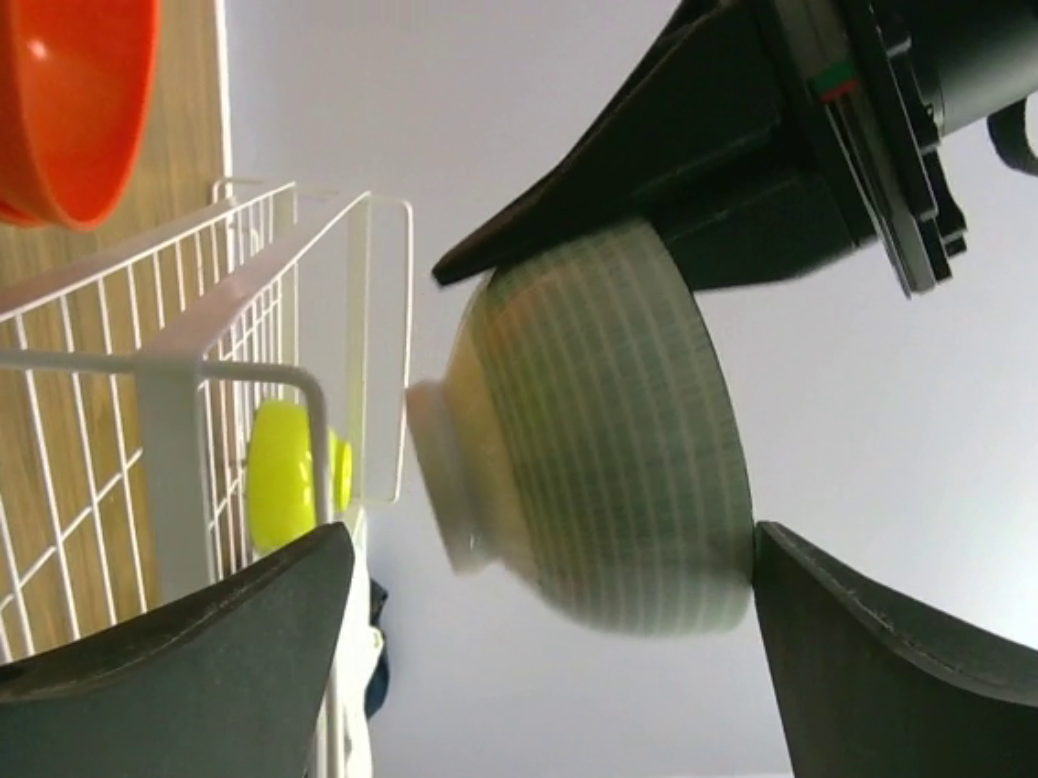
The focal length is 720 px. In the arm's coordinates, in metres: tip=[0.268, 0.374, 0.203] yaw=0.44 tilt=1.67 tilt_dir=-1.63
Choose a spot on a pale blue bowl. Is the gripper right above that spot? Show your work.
Pale blue bowl: at (599, 431)
Spot straight below the gripper: (524, 538)
Error right in the image ≈ 0.021 m
Error up in the image ≈ -0.019 m (as if seen from straight overhead; perspective puts the point's pixel above the landing spot)
Image right, in the arm's axes = (cos(yaw), sin(yaw)) = (cos(0.44), sin(0.44)) = (0.905, 0.426)
Image up, in the arm's axes = (-sin(yaw), cos(yaw)) = (-0.426, 0.905)
Move = error right * image right + error up * image up = 0.021 * (0.905, 0.426) + (-0.019) * (-0.426, 0.905) = (0.027, -0.008) m
Target = tip + move = (0.268, 0.374) + (0.027, -0.008) = (0.295, 0.366) m
Length of the move = sqrt(0.027^2 + (-0.008)^2) = 0.028 m
Lined up (within 0.02 m)? 0.028 >= 0.02, so no
